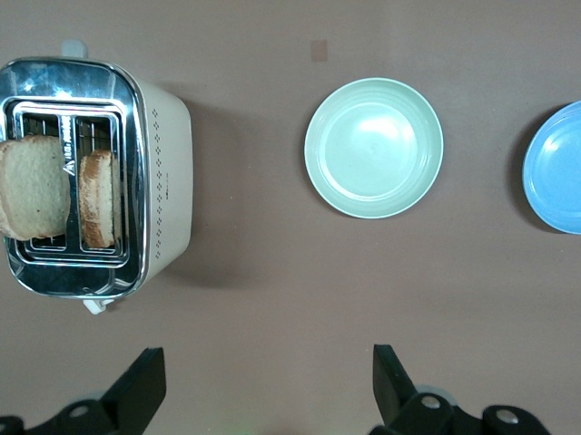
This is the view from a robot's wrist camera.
**Does a leftward nudge carry the toaster toward the centre or away from the centre of the image?**
away from the centre

**Was the camera aimed too far right to have the toaster centred?**
yes

